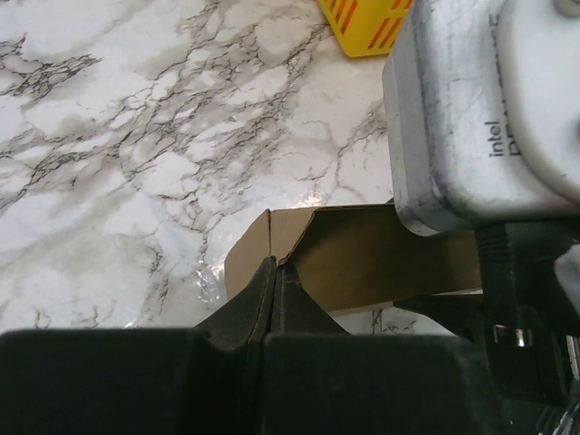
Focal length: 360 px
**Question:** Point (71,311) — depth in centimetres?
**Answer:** 23.0 cm

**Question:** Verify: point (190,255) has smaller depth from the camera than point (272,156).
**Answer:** yes

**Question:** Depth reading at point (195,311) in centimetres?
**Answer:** 25.0 cm

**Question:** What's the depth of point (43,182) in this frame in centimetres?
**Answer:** 25.5 cm

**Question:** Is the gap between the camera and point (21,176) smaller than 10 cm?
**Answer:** no

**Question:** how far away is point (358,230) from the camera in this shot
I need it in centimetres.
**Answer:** 17.9 cm

